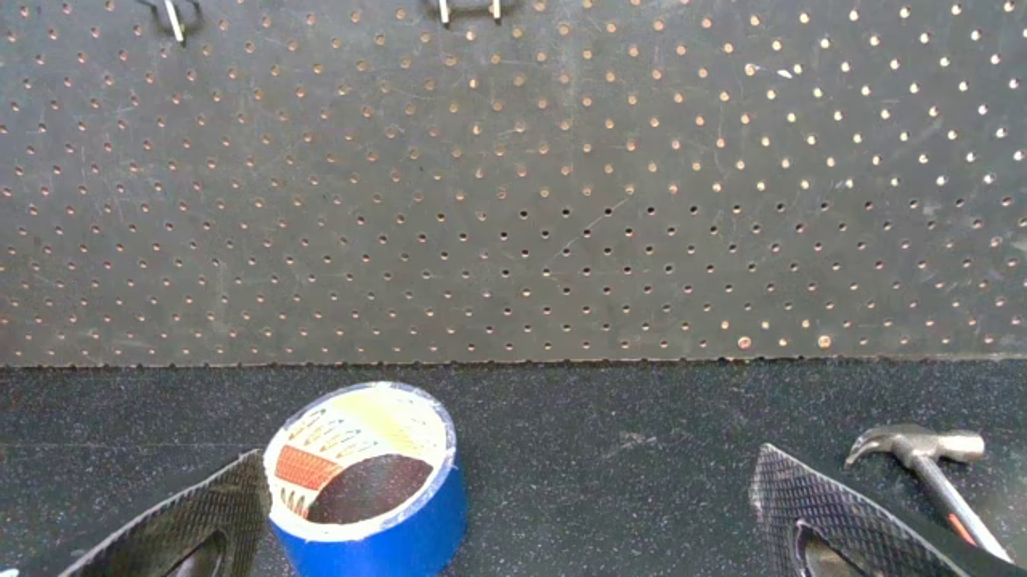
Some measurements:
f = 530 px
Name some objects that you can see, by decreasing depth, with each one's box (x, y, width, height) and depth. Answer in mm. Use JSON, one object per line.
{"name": "blue tape roll", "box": [265, 381, 200, 196], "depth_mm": 272}
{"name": "hammer", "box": [846, 425, 167, 138], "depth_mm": 263}

